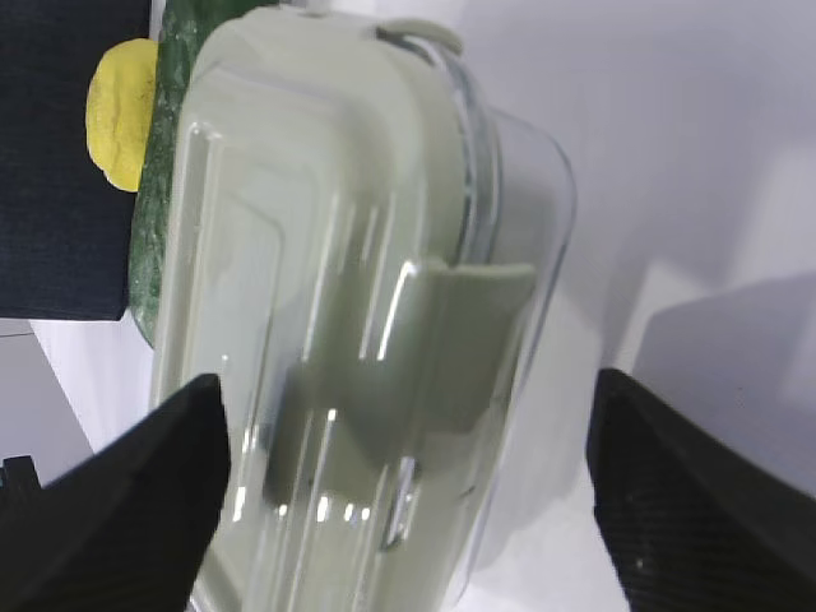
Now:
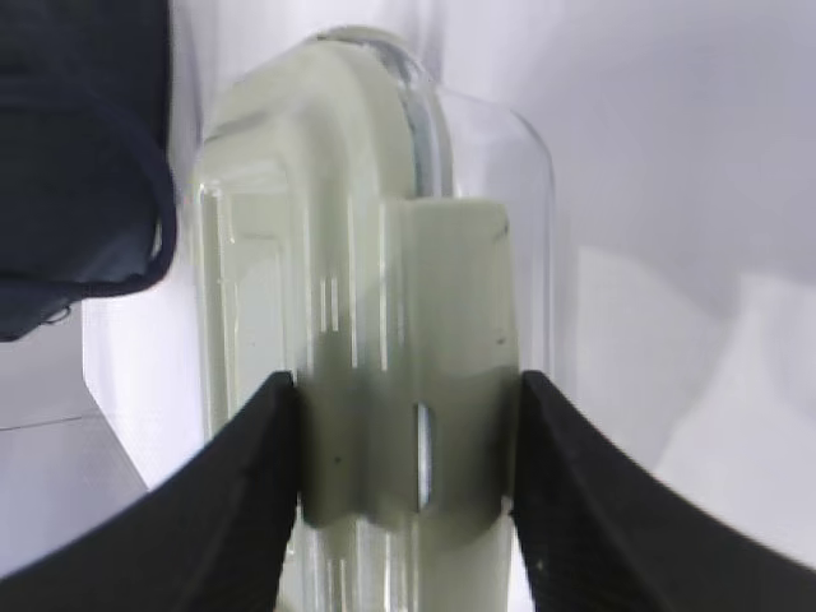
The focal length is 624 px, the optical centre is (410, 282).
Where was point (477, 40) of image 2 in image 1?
out of view
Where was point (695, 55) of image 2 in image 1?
out of view
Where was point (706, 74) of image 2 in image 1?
out of view
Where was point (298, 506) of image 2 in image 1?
on the gripper
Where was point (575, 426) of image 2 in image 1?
on the gripper
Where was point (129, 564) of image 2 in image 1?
on the gripper
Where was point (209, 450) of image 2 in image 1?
on the gripper
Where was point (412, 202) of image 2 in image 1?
moved
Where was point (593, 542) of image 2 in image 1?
on the gripper
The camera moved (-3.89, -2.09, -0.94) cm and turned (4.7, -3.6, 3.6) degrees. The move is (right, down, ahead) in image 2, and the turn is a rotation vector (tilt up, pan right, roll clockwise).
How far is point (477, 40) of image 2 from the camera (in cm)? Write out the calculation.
In image 1: out of view, so can't triangulate
Depth by eye ~ 20.9 cm
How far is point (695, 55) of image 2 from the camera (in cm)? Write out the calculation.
In image 1: out of view, so can't triangulate
Depth by eye ~ 14.9 cm
